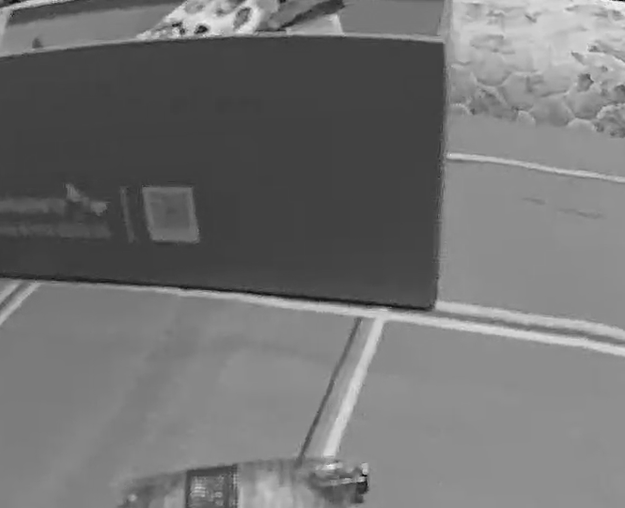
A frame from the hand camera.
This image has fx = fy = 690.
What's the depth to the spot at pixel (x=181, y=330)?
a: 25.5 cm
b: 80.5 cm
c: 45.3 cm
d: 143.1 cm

a

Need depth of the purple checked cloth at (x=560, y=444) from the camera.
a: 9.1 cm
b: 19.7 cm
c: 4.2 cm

b

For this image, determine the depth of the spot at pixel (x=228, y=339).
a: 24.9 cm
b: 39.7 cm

a

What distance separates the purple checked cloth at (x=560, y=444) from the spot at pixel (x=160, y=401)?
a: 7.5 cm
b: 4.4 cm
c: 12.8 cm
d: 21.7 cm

c

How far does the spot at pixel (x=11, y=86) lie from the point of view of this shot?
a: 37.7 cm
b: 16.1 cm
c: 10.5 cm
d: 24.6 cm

d

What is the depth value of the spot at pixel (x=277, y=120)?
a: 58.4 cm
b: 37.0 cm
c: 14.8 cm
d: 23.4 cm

d

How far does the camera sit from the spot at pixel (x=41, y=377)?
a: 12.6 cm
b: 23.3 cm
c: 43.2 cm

b

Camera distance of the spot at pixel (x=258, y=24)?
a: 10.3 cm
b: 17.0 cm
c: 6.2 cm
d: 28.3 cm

d

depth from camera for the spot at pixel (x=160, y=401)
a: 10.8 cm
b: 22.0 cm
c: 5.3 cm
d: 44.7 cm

b

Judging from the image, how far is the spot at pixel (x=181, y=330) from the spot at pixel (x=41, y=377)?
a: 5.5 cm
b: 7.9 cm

a

